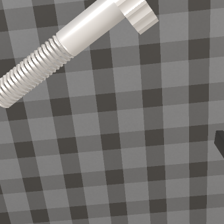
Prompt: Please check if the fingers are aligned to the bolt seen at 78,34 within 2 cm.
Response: no

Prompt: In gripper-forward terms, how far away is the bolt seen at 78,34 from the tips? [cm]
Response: 0.6

